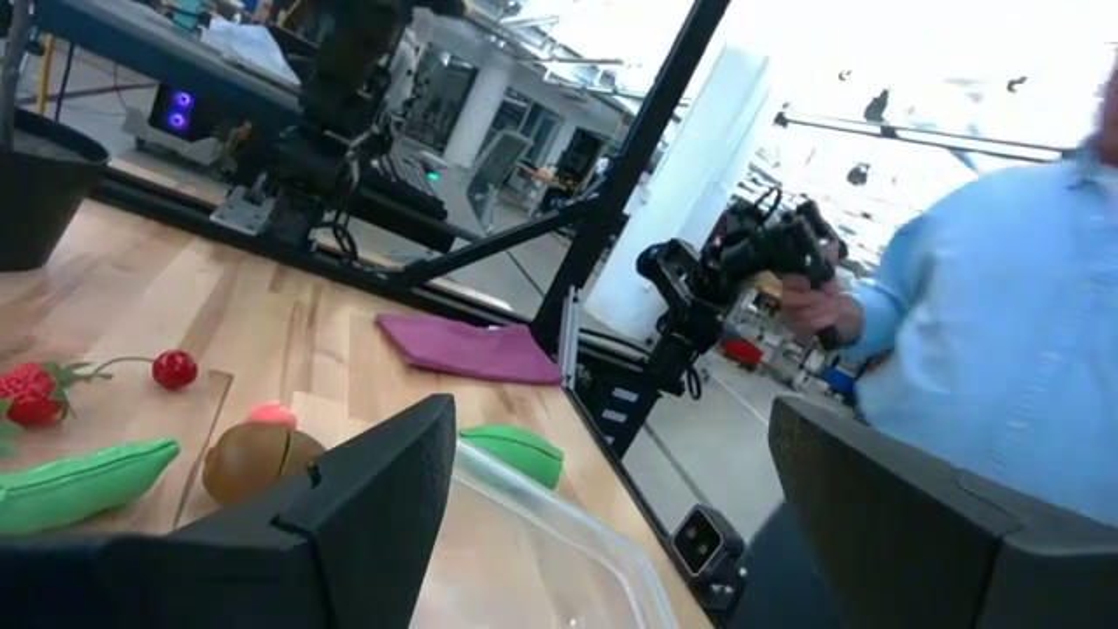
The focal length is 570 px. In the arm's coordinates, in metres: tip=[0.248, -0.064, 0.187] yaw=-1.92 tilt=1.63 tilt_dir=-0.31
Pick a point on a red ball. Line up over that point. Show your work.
Red ball: at (172, 367)
Spot straight below the gripper: below the picture
Error right in the picture: about -0.208 m
Error up in the picture: about 0.254 m
Picture right, in the arm's axes = (cos(yaw), sin(yaw)) = (cos(-1.92), sin(-1.92)) = (-0.342, -0.940)
Picture up, in the arm's axes = (-sin(yaw), cos(yaw)) = (0.940, -0.342)
Move = error right * picture right + error up * picture up = -0.208 * (-0.342, -0.940) + 0.254 * (0.940, -0.342) = (0.310, 0.109) m
Goal = tip + move = (0.248, -0.064) + (0.310, 0.109) = (0.558, 0.045) m
Distance to move = sqrt(0.310^2 + 0.109^2) = 0.329 m
Lined up already (within 0.02 m)? 0.329 >= 0.02, so no
